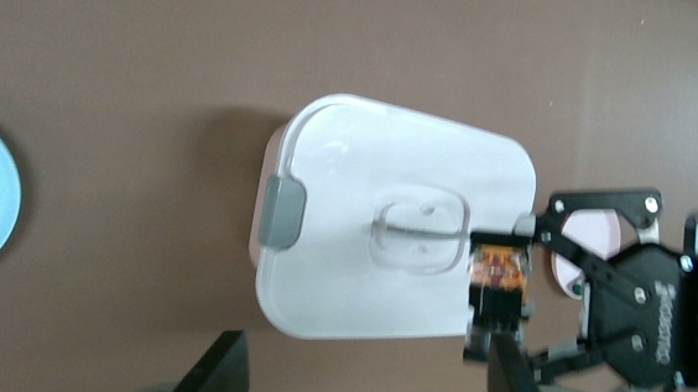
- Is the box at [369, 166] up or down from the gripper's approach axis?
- up
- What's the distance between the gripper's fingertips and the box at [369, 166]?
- roughly 31.6 cm
